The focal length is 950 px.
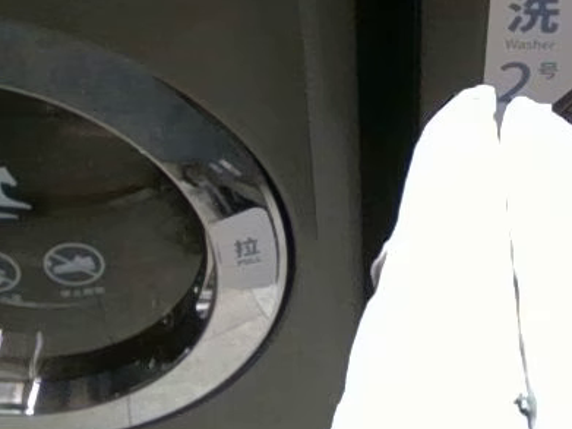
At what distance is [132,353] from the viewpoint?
100.8 centimetres

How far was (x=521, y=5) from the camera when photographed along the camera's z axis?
0.678 metres

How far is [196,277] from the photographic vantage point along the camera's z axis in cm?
92.7

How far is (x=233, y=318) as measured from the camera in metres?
0.957

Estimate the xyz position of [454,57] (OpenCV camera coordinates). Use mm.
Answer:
(131, -121, 727)

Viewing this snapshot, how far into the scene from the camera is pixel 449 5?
696mm

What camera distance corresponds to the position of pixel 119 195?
2.776 ft

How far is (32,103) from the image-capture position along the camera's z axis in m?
0.769

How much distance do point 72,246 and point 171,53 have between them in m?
0.248

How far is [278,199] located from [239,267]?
0.092m

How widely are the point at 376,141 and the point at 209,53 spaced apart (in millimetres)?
193

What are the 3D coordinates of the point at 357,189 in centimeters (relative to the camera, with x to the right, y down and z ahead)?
(6.7, -2.3, 87.0)

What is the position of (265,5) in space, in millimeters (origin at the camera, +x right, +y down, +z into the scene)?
(-13, -151, 698)

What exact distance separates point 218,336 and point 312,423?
0.662 ft

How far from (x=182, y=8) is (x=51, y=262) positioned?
0.318 meters

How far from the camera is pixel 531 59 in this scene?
71.0cm

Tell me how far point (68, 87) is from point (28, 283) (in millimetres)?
248

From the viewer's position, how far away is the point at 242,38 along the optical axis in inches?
28.21
